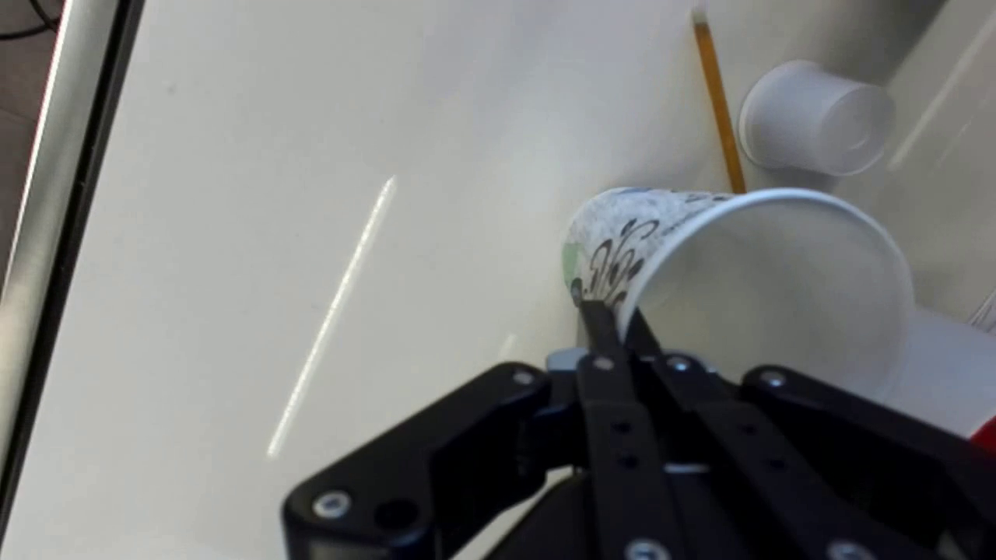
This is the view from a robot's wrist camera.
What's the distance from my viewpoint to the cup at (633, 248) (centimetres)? 17.3 centimetres
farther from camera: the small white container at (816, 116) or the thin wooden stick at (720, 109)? the thin wooden stick
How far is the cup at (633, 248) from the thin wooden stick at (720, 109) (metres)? 0.127 metres
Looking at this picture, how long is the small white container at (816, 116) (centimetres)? 6.0 centimetres
